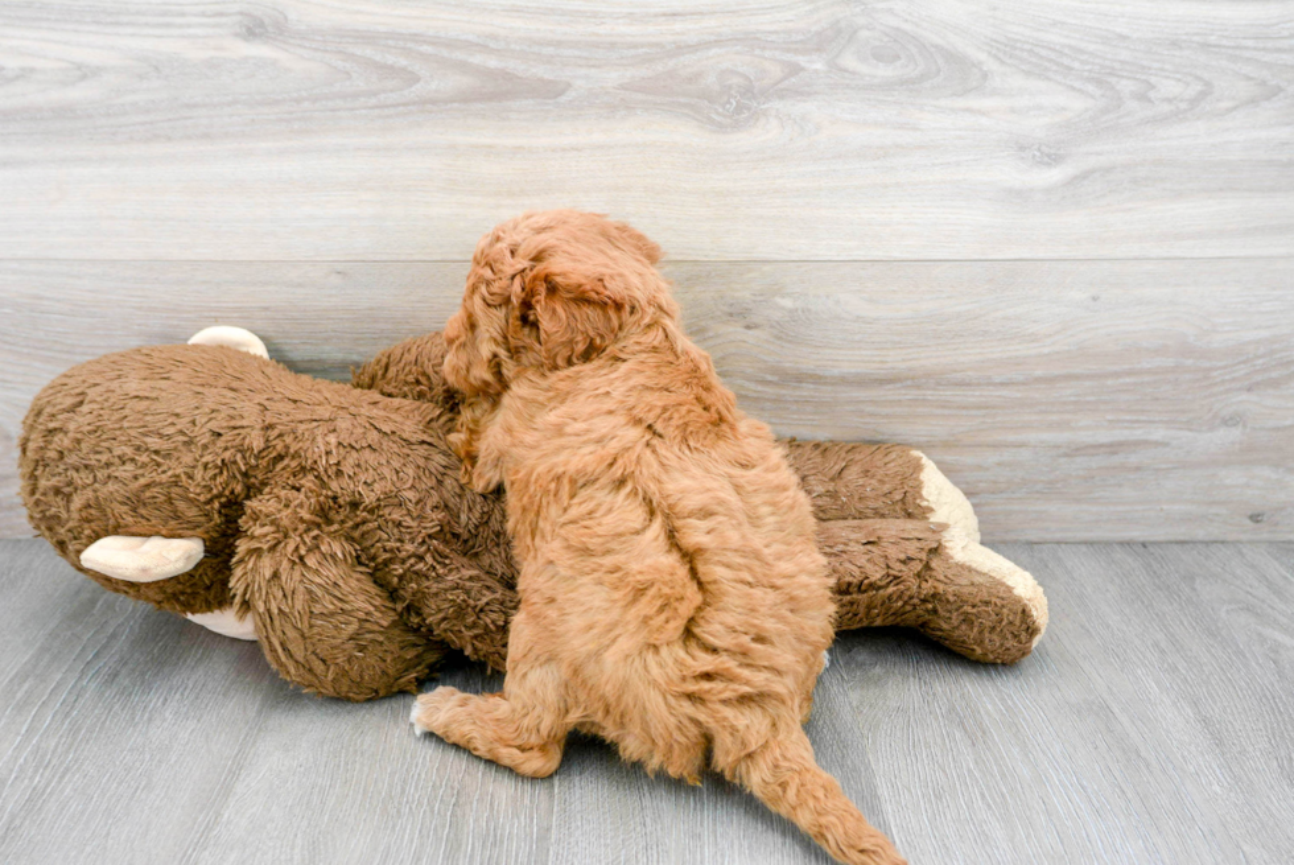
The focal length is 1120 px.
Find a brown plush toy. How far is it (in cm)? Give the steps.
Position in the image: (400, 518)
Edge pixels: (20, 470), (1042, 597)
Size in pixels = √((1042 - 20)² + (597 - 470)²) = 1030 px
Physical size ≈ 56.0 cm
Depth = focal length · physical size / size in pixels = 1120 · 56.0 / 1030 = 60.9 cm
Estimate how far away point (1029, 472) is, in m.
0.764
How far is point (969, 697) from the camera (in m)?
0.645
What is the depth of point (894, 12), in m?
0.648
